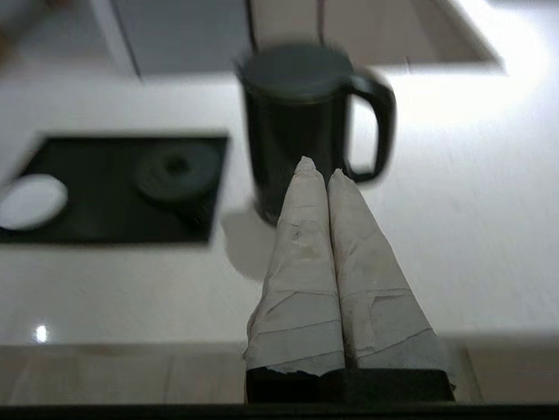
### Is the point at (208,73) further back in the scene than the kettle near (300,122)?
Yes.

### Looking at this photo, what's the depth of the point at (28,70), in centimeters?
About 259cm.

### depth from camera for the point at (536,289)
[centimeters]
About 45cm.

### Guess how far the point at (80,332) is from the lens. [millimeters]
About 453mm.

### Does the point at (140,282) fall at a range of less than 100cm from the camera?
Yes.

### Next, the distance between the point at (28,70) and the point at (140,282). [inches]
About 111in.

